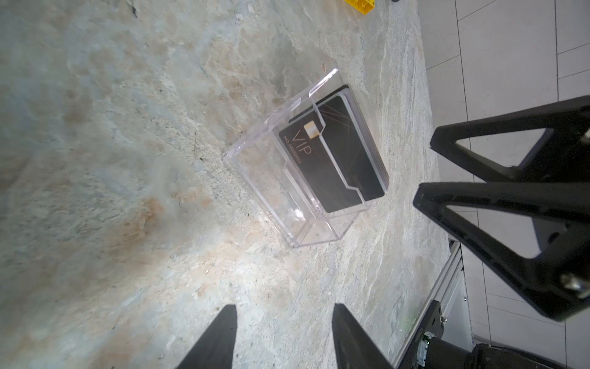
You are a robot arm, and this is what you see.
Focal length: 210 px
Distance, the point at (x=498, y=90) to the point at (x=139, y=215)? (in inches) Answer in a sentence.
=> In the real scene, the point at (x=498, y=90) and the point at (x=139, y=215) are separated by 25.3 in, point to point.
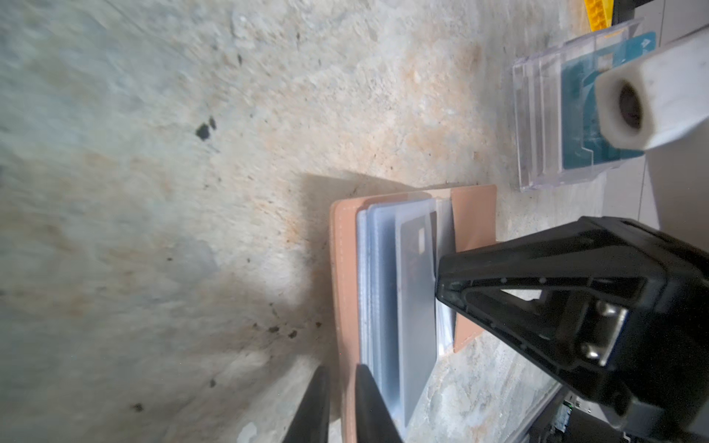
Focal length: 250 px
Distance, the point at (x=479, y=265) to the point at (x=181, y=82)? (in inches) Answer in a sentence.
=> In the real scene, the point at (x=479, y=265) and the point at (x=181, y=82) are separated by 5.6 in, point to point.
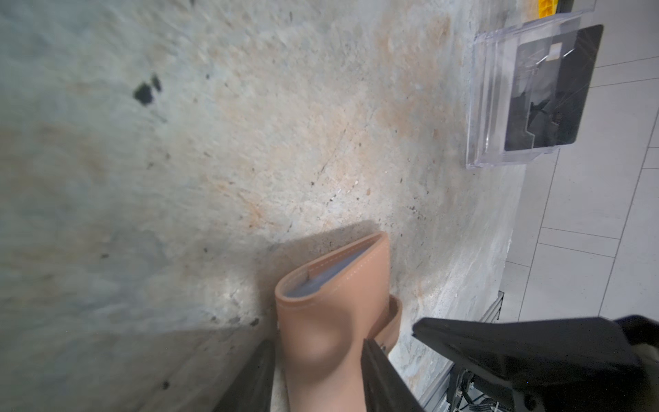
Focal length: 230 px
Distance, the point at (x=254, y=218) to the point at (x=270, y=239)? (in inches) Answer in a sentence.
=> In the real scene, the point at (x=254, y=218) and the point at (x=270, y=239) are separated by 0.4 in, point to point.
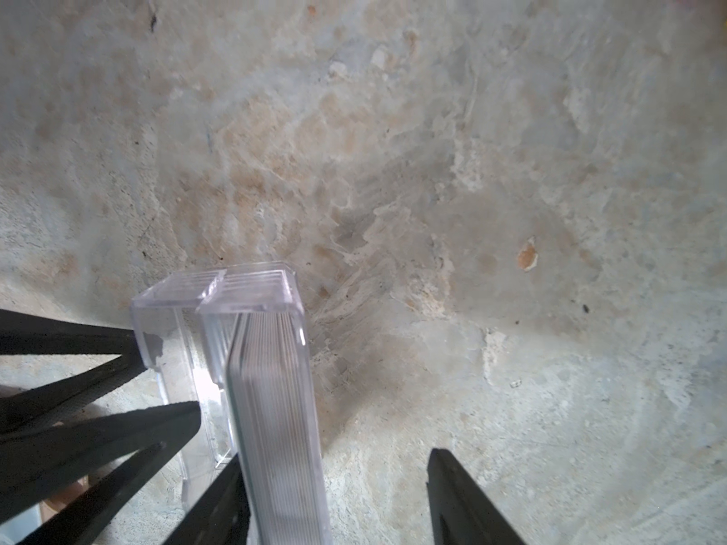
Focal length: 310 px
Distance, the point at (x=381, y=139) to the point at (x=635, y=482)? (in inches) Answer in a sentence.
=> In the real scene, the point at (x=381, y=139) and the point at (x=635, y=482) are separated by 7.6 in, point to point.
